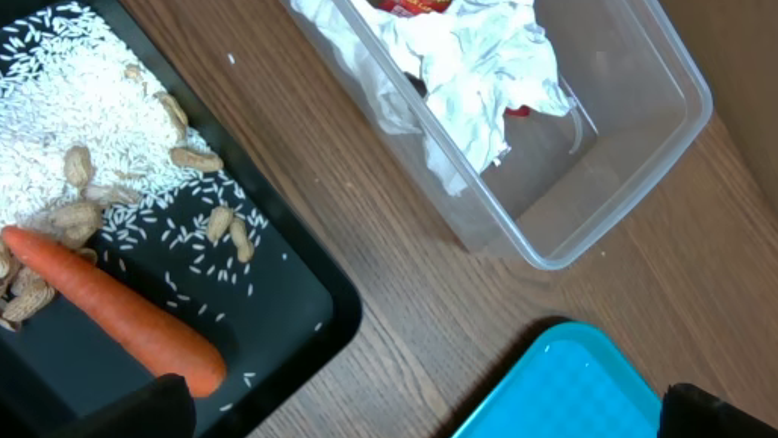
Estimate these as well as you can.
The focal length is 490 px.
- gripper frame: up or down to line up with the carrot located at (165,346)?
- Down.
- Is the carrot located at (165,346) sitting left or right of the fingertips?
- Left.
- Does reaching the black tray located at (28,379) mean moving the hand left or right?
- Left.
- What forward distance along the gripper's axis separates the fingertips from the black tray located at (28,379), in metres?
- 0.129 metres.
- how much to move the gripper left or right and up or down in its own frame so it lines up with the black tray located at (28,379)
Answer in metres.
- Left: 0.217 metres and down: 0.116 metres.
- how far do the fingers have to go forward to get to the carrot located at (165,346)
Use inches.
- 5.4 inches.
